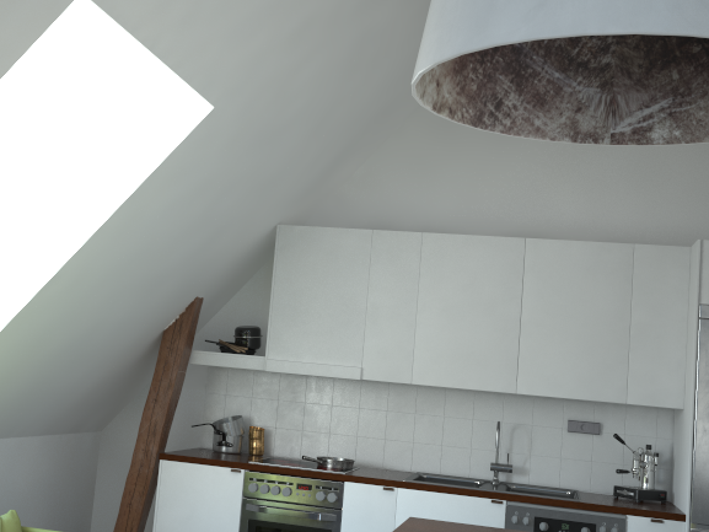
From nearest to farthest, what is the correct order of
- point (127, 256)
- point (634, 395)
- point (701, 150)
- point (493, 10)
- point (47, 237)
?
point (493, 10) → point (47, 237) → point (127, 256) → point (634, 395) → point (701, 150)

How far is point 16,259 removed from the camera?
4.85 m

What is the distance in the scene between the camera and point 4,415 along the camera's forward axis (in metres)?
5.67

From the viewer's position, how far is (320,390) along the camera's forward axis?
7049 millimetres

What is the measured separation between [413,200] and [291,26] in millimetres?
2508

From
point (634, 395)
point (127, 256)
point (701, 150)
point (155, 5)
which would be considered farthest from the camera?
point (701, 150)

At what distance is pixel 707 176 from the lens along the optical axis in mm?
6803

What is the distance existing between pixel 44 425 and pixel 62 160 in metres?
2.07

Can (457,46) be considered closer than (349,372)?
Yes

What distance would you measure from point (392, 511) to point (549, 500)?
0.85 metres

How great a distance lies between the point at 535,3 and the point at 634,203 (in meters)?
5.45

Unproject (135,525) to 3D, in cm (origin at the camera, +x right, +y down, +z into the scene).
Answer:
(-132, 156, 652)

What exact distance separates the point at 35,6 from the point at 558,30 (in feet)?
7.03

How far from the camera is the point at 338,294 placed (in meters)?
6.63

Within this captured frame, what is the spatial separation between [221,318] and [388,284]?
1280mm

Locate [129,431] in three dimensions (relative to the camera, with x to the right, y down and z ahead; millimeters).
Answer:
(-1508, 1114, 7238)

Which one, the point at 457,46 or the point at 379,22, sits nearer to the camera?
the point at 457,46

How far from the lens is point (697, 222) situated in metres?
6.78

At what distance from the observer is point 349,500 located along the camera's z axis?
6.19 metres

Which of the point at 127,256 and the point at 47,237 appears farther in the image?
the point at 127,256

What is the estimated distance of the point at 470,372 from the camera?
21.1 feet

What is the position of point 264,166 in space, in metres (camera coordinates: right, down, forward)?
(-0.48, -0.53, 5.81)

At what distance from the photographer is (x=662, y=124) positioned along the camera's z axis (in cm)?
217
